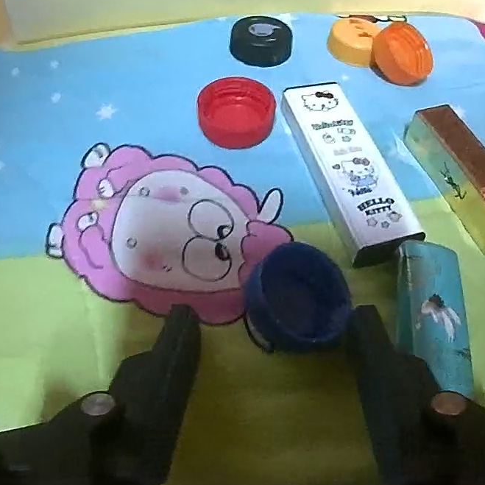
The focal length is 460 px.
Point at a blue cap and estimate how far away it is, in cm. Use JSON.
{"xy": [295, 294], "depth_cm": 12.7}
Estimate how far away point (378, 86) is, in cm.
20.7
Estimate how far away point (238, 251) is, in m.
0.145
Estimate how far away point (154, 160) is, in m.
0.164
